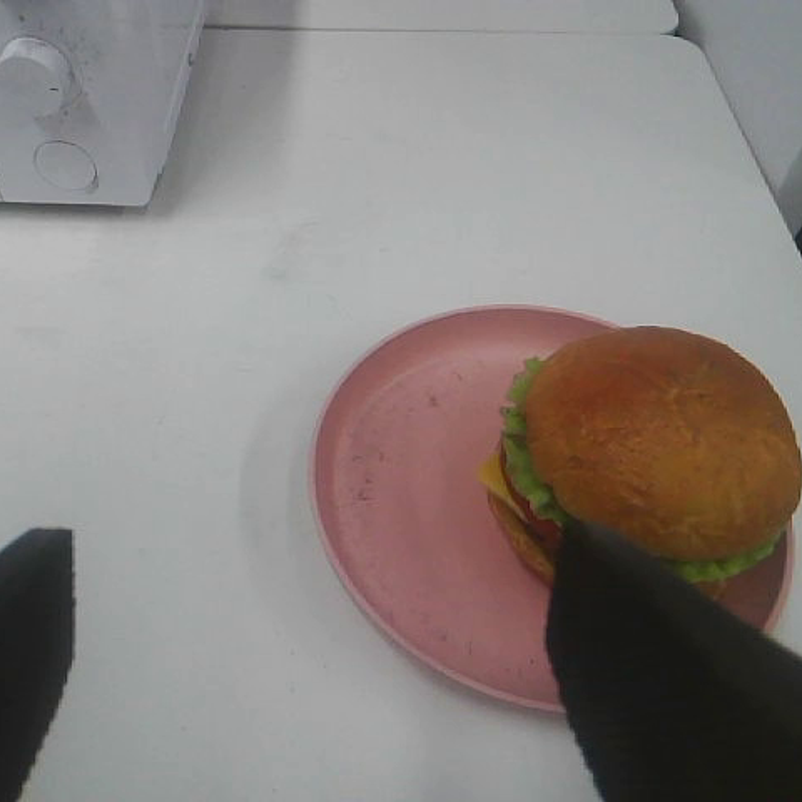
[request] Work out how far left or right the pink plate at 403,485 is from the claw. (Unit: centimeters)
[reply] Approximately 5.0 cm right.
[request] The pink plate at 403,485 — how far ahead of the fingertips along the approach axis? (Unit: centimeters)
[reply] The pink plate at 403,485 is 25.6 cm ahead.
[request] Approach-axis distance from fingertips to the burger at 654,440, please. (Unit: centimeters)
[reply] About 17.1 cm, forward only.
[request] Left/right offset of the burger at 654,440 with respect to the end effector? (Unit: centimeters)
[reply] Estimate: 12.8 cm right.
